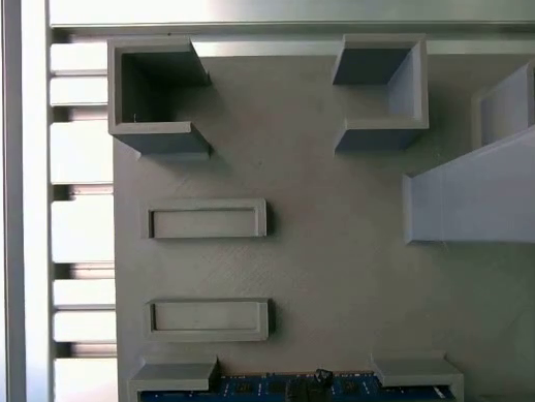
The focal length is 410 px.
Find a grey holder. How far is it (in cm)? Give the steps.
Location: (380, 66)
Endpoints: (378, 35), (383, 150)
Size in pixels = sqrt((383 - 378)**2 + (150 - 35)**2) = 115 px
Actual size ~ 4.8 cm
Distance = focal length * actual size / size in pixels = 410 * 4.8 / 115 = 17.1 cm
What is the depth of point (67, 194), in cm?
20.6
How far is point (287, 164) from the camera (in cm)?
19.6
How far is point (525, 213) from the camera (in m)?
0.101
